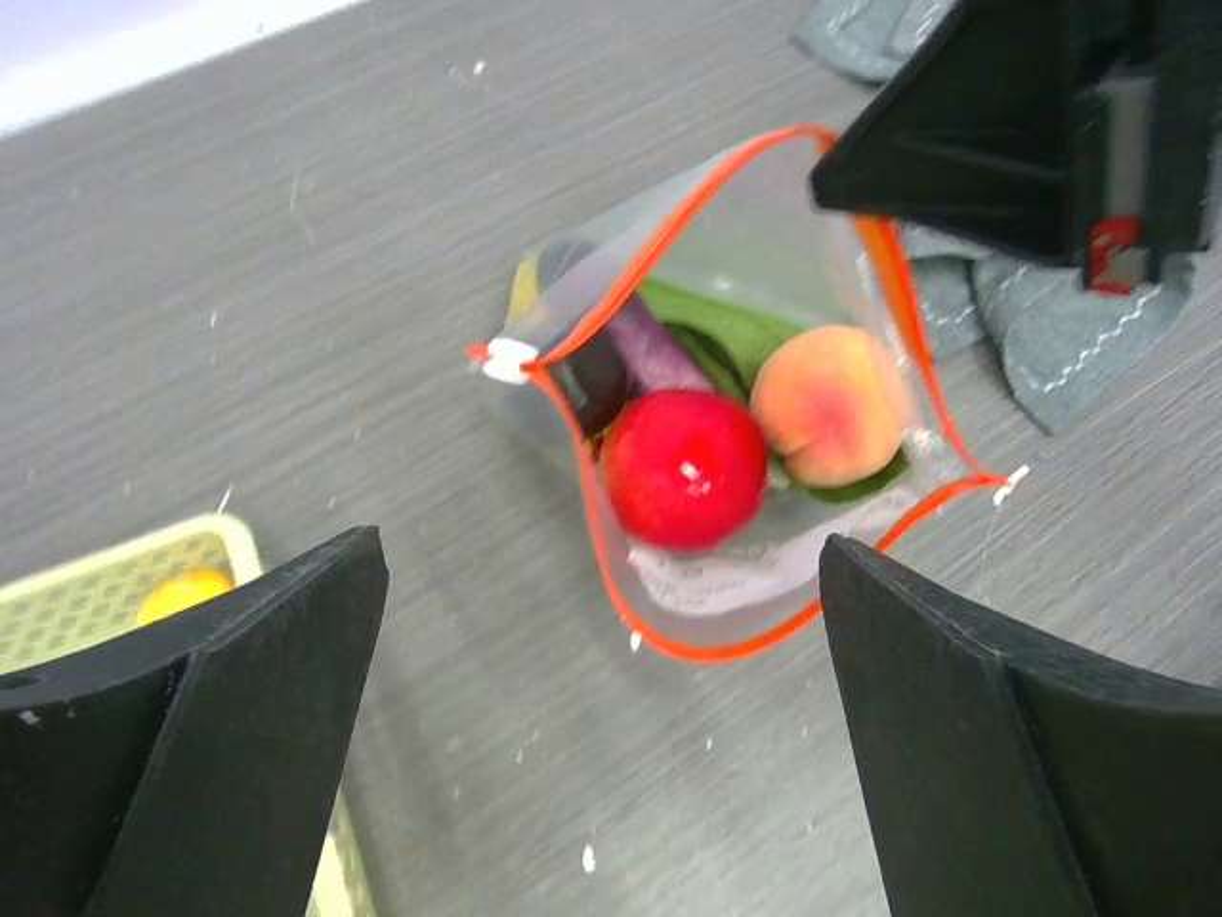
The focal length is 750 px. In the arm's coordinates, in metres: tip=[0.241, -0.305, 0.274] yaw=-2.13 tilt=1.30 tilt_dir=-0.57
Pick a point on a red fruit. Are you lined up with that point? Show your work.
Red fruit: at (684, 453)
Where the gripper would land if it went straight down: (581, 699)
Offset right in the picture ≈ 0.042 m
Offset up in the picture ≈ 0.091 m
Picture right, in the arm's axes = (cos(yaw), sin(yaw)) = (cos(-2.13), sin(-2.13)) = (-0.531, -0.848)
Picture up, in the arm's axes = (-sin(yaw), cos(yaw)) = (0.848, -0.531)
Move = offset right × picture right + offset up × picture up = 0.042 × (-0.531, -0.848) + 0.091 × (0.848, -0.531) = (0.055, -0.084) m
New position = tip + move = (0.241, -0.305) + (0.055, -0.084) = (0.296, -0.389) m
Distance to move = √(0.055² + (-0.084)²) = 0.100 m
Lined up (within 0.02 m)? 0.100 ≥ 0.02, so no
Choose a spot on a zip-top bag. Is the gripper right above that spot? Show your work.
Zip-top bag: at (711, 348)
Where the gripper would land if it went straight down: (581, 699)
Offset right in the picture ≈ 0.062 m
Offset up in the picture ≈ 0.166 m
Picture right, in the arm's axes = (cos(yaw), sin(yaw)) = (cos(-2.13), sin(-2.13)) = (-0.531, -0.848)
Picture up, in the arm's axes = (-sin(yaw), cos(yaw)) = (0.848, -0.531)
Move = offset right × picture right + offset up × picture up = 0.062 × (-0.531, -0.848) + 0.166 × (0.848, -0.531) = (0.108, -0.141) m
New position = tip + move = (0.241, -0.305) + (0.108, -0.141) = (0.349, -0.446) m
Distance to move = √(0.108² + (-0.141)²) = 0.178 m
Lined up (within 0.02 m)? 0.178 ≥ 0.02, so no
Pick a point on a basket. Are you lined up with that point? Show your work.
Basket: at (65, 610)
Where the gripper would land if it went straight down: (581, 699)
Offset right in the picture ≈ -0.238 m
Offset up in the picture ≈ 0.029 m
Picture right, in the arm's axes = (cos(yaw), sin(yaw)) = (cos(-2.13), sin(-2.13)) = (-0.531, -0.848)
Picture up, in the arm's axes = (-sin(yaw), cos(yaw)) = (0.848, -0.531)
Move = offset right × picture right + offset up × picture up = -0.238 × (-0.531, -0.848) + 0.029 × (0.848, -0.531) = (0.151, 0.186) m
New position = tip + move = (0.241, -0.305) + (0.151, 0.186) = (0.392, -0.119) m
Distance to move = √(0.151² + 0.186²) = 0.240 m
Lined up (within 0.02 m)? 0.240 ≥ 0.02, so no
